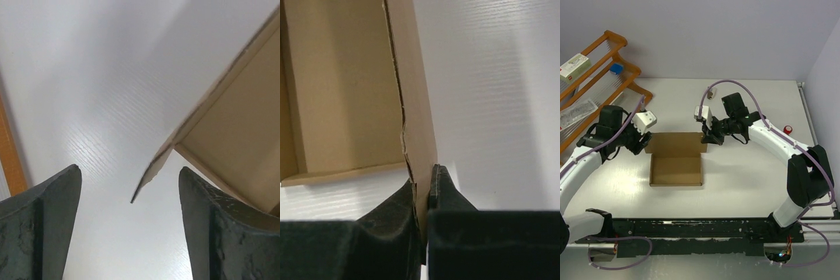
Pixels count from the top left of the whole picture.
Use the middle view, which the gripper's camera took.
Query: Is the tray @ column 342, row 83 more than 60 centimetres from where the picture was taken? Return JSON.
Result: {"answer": false}
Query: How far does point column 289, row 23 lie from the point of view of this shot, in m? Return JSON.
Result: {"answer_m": 0.28}
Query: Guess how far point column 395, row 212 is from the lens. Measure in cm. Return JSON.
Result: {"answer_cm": 9}
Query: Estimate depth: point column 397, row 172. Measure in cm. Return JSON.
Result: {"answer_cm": 27}
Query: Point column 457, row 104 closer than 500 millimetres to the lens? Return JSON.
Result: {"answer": true}
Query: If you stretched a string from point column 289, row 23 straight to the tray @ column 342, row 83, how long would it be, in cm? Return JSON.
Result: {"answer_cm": 8}
